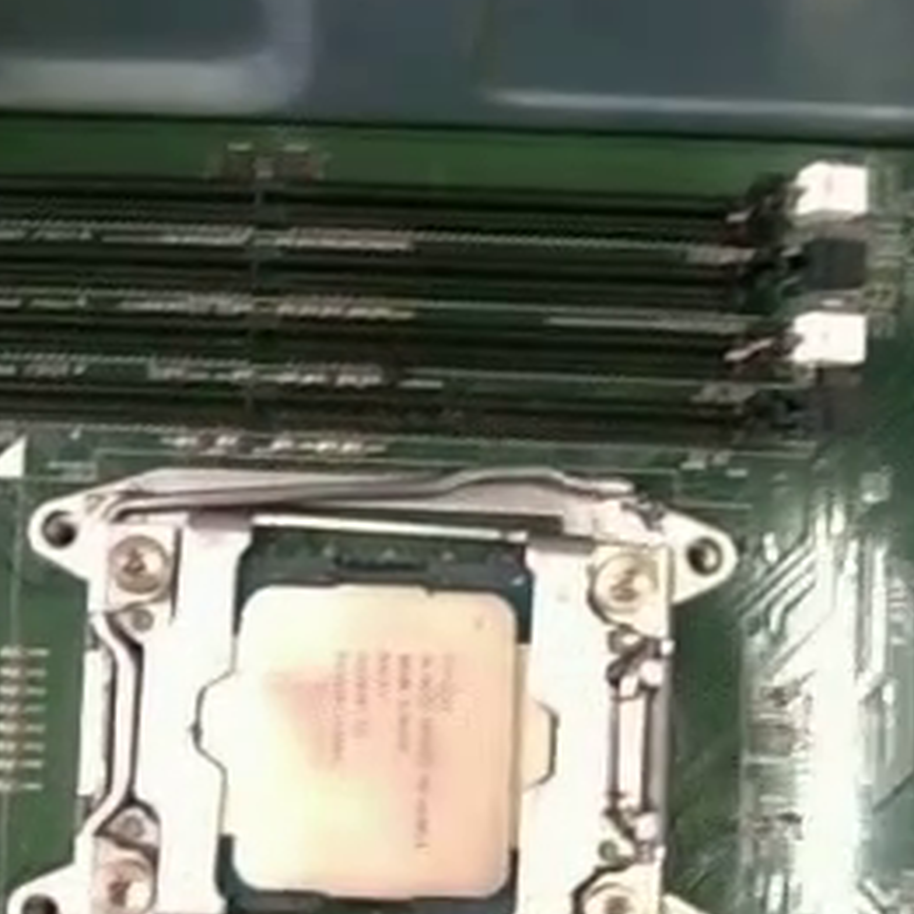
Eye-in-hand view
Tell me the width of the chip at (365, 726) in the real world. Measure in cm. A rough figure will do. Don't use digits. Four centimetres
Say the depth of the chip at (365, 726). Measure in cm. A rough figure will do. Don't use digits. Twenty centimetres
